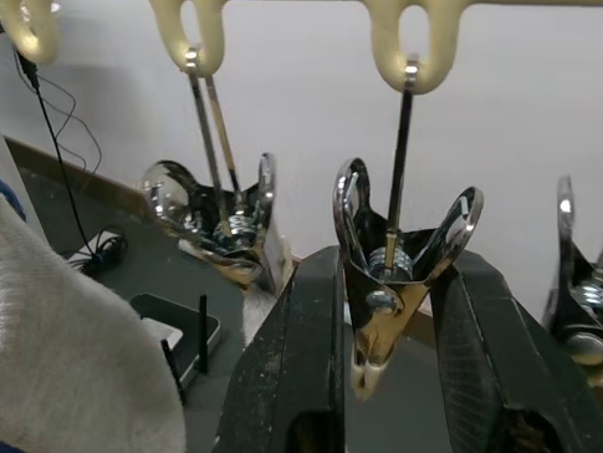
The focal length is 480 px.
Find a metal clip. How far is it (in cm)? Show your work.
Pixel: (393, 265)
Endpoints: (333, 195), (446, 267)
Size in pixels = √((446 − 333)² + (267 − 195)²) = 134 px
Real size ≈ 2.7 cm
Distance from the camera = focal length × real size ÷ size in pixels = 480 × 2.7 ÷ 134 = 9.7 cm
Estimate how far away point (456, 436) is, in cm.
7.8
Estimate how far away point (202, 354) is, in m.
0.98
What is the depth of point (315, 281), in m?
0.08
